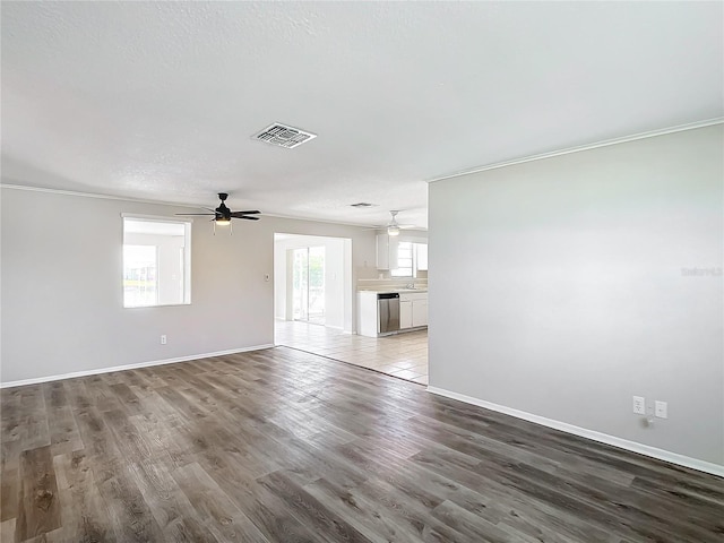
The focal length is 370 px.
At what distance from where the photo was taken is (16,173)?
3.99 meters

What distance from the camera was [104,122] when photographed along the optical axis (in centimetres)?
263

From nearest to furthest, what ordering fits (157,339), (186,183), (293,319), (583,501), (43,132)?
(583,501) → (43,132) → (186,183) → (157,339) → (293,319)

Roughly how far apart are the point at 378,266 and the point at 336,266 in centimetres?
107

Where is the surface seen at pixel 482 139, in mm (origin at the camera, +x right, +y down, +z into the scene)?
(996, -1090, 3039)

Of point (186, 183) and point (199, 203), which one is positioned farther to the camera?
point (199, 203)

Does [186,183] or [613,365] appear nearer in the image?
[613,365]

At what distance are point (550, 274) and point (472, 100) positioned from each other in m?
1.87

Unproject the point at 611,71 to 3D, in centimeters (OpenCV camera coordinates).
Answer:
(135, -108, 198)

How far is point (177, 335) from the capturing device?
5.83 meters

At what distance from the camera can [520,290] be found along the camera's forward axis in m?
3.60

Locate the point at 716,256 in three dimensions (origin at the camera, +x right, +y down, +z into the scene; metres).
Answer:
(2.50, -0.11, 2.59)

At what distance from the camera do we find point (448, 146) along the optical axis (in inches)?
126

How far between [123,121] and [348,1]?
6.58 ft

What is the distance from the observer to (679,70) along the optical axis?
198 centimetres

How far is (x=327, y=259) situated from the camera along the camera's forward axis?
9.44 meters

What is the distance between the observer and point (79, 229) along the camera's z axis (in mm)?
4969

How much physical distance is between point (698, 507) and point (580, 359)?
120 centimetres

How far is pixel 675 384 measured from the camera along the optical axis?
9.00 ft

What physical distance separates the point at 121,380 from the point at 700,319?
20.0ft

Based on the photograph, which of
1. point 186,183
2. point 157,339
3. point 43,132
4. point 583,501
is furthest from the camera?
point 157,339

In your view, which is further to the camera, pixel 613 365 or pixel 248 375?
pixel 248 375

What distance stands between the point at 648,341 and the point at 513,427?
1321 millimetres
